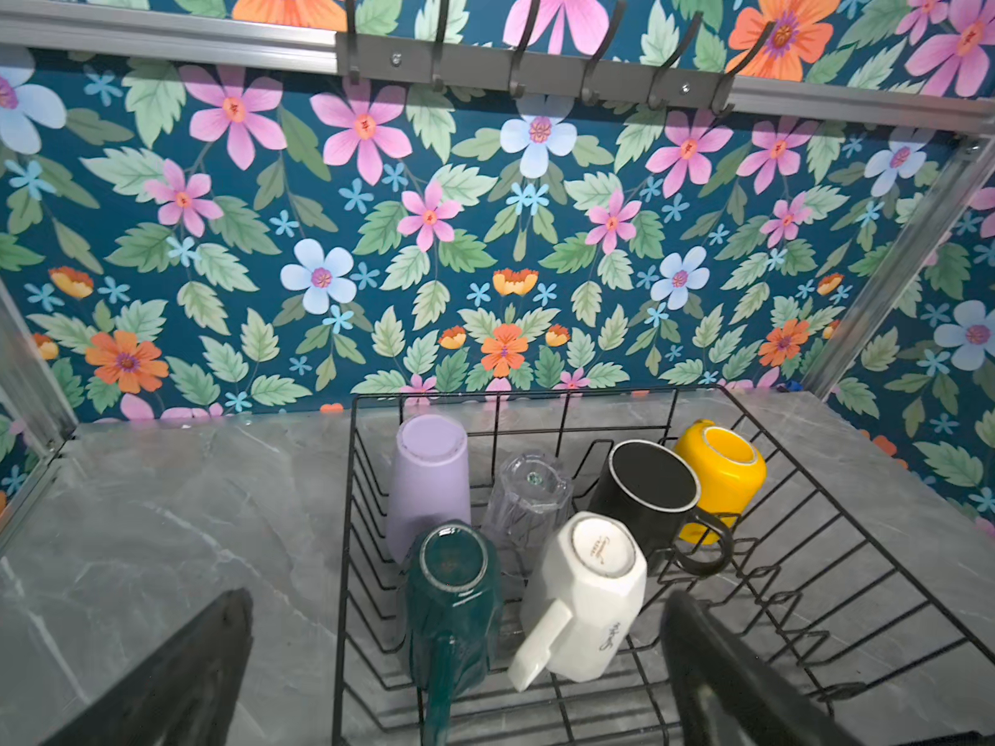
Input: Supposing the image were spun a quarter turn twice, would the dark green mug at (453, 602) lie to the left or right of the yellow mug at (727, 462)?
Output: right
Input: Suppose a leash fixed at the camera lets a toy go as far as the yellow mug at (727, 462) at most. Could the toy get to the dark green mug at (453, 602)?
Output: yes
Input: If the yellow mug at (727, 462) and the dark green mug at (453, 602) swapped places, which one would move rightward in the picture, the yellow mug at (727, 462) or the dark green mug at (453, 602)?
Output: the dark green mug
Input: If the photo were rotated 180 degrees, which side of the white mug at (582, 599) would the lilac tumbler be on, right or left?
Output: right
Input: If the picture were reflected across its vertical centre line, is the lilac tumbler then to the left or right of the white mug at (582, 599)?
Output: right
